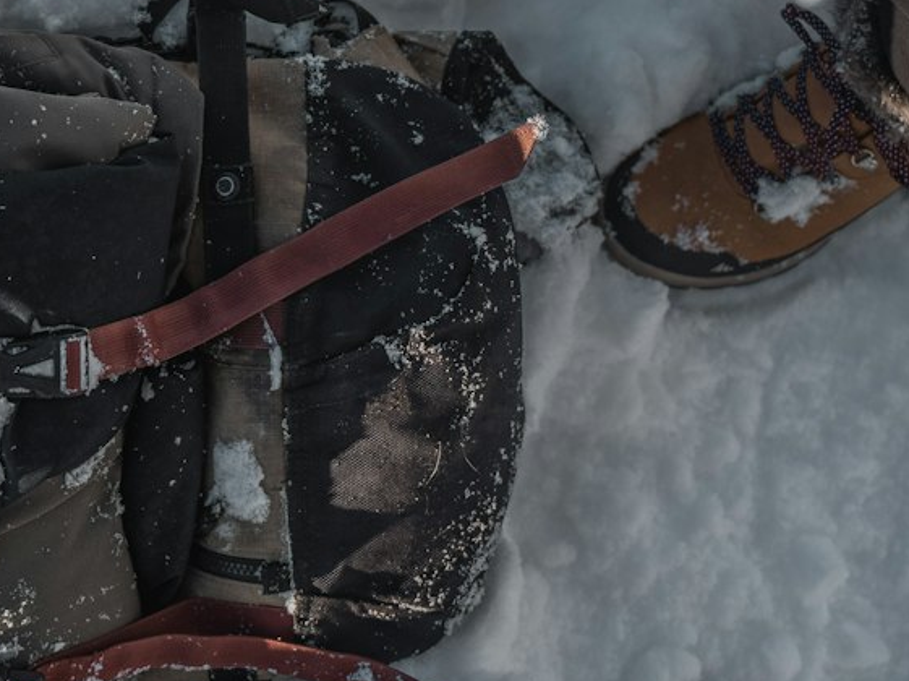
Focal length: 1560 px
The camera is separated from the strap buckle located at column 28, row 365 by 0.650 m.
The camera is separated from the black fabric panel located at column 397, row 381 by 0.723 m.
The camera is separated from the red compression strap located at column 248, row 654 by 0.734 m.
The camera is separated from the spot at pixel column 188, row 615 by 0.749 m.
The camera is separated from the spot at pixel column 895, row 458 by 0.905 m.
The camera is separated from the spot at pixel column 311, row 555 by 0.736 m.
